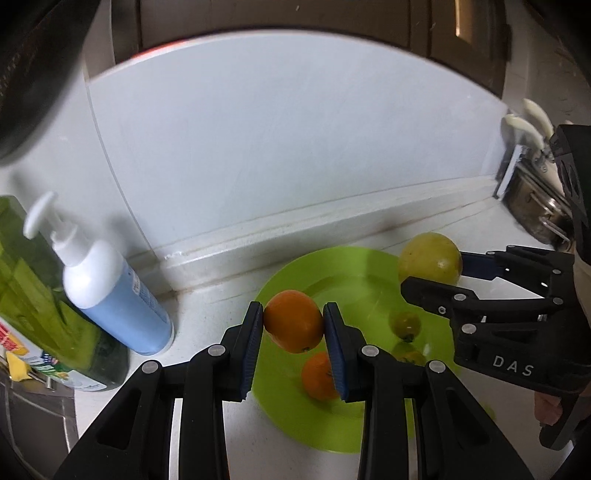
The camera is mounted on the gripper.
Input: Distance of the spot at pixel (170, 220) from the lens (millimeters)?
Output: around 201 millimeters
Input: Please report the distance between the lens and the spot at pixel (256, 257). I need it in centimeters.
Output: around 26.0 centimeters
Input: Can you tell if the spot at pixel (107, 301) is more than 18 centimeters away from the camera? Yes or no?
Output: no
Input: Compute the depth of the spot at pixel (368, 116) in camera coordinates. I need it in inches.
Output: around 7.7 inches
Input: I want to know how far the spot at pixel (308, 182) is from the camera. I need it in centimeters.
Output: around 23.2 centimeters
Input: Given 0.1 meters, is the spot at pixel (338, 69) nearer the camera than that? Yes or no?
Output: no
